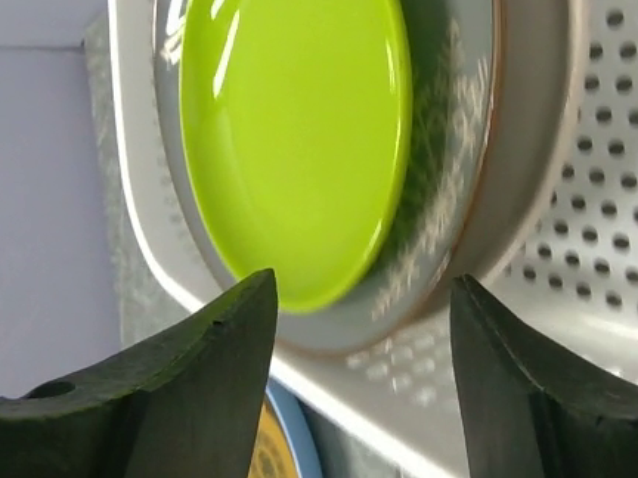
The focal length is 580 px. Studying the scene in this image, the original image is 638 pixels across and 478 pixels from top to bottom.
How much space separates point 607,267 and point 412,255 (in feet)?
0.270

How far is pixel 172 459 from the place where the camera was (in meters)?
0.083

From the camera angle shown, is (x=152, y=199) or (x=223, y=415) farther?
(x=152, y=199)

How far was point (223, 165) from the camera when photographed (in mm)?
257

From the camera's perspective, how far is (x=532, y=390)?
0.074m

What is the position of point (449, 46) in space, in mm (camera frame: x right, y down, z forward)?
(35, -51, 149)

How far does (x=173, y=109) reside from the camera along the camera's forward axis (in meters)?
0.282

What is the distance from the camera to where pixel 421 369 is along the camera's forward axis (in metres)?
0.206

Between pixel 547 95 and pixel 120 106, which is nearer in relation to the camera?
pixel 547 95

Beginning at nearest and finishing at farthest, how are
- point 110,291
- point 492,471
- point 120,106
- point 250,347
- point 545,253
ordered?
1. point 492,471
2. point 250,347
3. point 545,253
4. point 120,106
5. point 110,291

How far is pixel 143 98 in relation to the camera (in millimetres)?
341

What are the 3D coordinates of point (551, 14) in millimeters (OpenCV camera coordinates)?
(57, -55, 135)

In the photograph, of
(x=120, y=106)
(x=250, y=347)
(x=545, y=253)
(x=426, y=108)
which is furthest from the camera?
(x=120, y=106)

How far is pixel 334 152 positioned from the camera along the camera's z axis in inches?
7.67

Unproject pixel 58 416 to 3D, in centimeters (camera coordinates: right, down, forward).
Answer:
(-2.6, 1.8, 6.1)

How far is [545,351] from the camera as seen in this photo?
90mm

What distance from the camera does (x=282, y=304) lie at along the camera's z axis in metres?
0.219

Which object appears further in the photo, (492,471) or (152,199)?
(152,199)

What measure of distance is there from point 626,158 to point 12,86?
700 millimetres

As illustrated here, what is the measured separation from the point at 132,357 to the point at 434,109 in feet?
0.343

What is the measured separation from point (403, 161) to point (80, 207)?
0.656 m

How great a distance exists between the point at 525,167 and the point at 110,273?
68.4 centimetres
